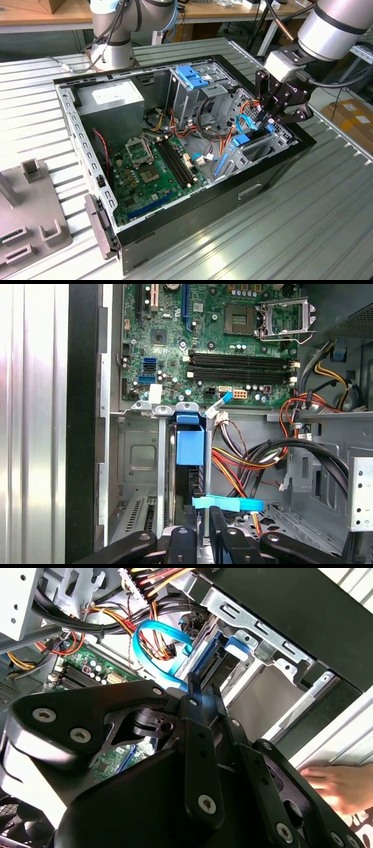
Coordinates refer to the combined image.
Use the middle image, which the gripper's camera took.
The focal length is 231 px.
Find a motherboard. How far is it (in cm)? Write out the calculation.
Pixel: (175, 342)
Edge pixels: (122, 344), (297, 345)
Size in pixels = sqrt((297 - 122)**2 + (345 - 344)**2) = 175 px
Actual size ~ 24.2 cm
Depth = focal length * actual size / size in pixels = 231 * 24.2 / 175 = 31.9 cm
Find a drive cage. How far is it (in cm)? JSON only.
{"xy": [190, 447], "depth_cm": 17.7}
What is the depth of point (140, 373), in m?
0.308
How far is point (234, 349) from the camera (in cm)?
31.7
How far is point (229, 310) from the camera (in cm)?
31.5
